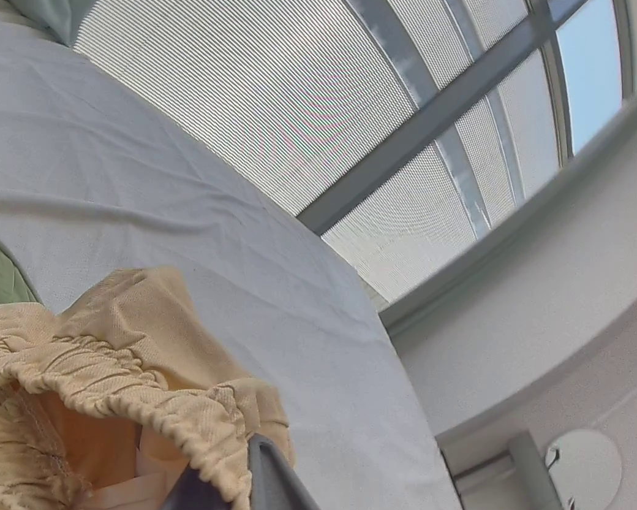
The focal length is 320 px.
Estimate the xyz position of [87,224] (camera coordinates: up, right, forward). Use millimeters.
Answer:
(46, -304, 350)

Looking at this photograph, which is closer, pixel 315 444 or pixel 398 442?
pixel 315 444

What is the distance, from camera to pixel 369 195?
1542 millimetres

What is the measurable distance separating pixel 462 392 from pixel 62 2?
2.573m

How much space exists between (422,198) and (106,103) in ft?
4.984

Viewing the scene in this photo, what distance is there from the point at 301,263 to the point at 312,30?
0.833m

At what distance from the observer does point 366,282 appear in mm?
2014

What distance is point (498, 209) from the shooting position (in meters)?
2.029

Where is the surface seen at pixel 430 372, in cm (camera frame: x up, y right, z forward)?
(-74.3, 75.8, 201.9)

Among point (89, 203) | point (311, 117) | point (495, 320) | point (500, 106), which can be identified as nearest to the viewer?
point (89, 203)

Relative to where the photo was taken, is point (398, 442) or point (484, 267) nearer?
point (398, 442)

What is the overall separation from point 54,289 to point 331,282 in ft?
3.315

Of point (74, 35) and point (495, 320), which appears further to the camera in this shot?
point (495, 320)

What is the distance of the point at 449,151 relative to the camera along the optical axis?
61.90 inches

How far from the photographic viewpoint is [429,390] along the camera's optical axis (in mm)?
1978

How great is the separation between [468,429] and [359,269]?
4.528 feet

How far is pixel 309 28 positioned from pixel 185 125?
577 millimetres

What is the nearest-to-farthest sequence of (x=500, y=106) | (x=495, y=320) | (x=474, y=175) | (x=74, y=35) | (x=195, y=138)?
(x=74, y=35) → (x=195, y=138) → (x=500, y=106) → (x=474, y=175) → (x=495, y=320)

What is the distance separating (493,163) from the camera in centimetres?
174.6

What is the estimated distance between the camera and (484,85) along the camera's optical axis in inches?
52.83

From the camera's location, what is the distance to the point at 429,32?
3.954ft

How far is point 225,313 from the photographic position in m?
0.506

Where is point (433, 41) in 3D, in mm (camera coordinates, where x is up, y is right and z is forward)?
(901, 538, 1239)
